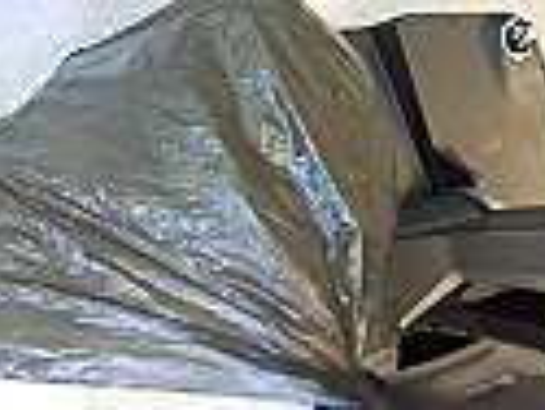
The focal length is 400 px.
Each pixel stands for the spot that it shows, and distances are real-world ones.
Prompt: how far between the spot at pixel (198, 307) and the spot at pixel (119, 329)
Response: ~0.031 metres

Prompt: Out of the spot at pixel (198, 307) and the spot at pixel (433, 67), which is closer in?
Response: the spot at pixel (198, 307)

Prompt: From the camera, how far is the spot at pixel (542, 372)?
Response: ~0.483 metres

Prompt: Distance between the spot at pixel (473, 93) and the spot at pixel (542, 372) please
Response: ~0.361 metres

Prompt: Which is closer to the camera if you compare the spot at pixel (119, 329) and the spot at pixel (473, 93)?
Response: the spot at pixel (119, 329)

